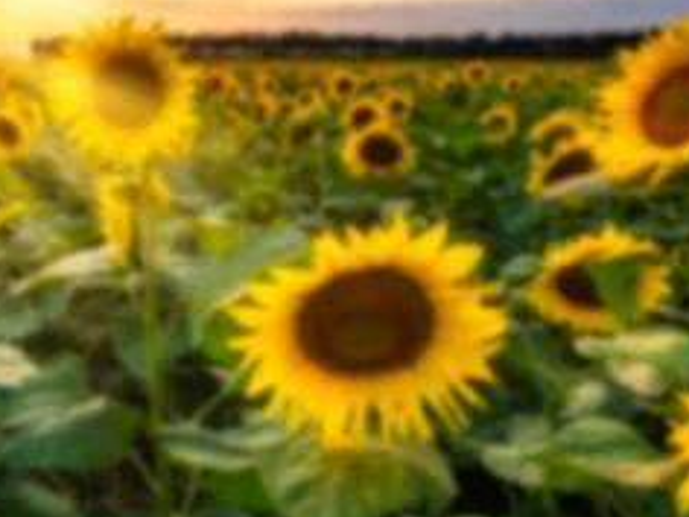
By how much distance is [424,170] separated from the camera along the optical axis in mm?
5998

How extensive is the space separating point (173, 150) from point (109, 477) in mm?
945

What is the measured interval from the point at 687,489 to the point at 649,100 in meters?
0.63

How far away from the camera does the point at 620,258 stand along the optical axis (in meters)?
1.77

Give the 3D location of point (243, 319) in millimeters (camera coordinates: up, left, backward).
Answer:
(-77, 127, -1862)

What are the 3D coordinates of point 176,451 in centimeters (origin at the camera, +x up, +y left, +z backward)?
(-23, 20, -175)

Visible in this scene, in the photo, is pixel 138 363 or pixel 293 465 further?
pixel 138 363

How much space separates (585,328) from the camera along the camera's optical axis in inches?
101

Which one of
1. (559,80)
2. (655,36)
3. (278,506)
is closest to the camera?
(278,506)

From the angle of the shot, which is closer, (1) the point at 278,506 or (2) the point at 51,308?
(1) the point at 278,506

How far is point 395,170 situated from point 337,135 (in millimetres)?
2406

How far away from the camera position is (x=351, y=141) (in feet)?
16.5

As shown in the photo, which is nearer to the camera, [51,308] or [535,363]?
[535,363]

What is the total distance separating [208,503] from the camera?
2514 mm

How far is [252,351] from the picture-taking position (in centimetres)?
189

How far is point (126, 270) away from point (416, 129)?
4.43 metres

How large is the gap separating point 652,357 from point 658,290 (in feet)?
2.35

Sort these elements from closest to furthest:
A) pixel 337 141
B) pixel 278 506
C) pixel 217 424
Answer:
1. pixel 278 506
2. pixel 217 424
3. pixel 337 141

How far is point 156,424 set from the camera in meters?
2.00

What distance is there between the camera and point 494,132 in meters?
6.49

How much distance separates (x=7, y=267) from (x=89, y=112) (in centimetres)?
89

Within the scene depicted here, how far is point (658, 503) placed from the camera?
2.03m

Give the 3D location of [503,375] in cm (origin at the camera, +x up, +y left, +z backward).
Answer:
(-23, -31, -293)
